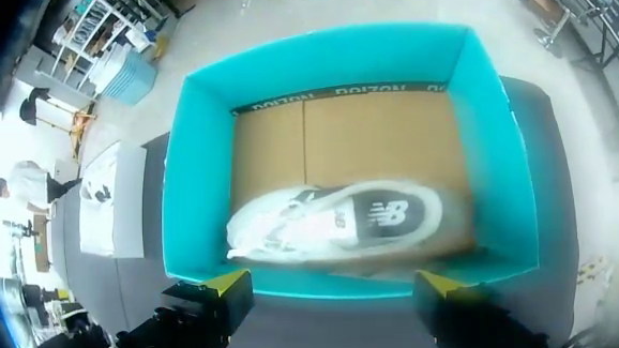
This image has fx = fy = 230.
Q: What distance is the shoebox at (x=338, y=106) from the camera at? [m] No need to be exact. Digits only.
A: 0.36
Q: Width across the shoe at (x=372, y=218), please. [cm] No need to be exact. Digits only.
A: 8
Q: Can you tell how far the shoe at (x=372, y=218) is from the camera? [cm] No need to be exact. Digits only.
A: 23
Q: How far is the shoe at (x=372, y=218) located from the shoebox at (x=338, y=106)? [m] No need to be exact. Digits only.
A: 0.21
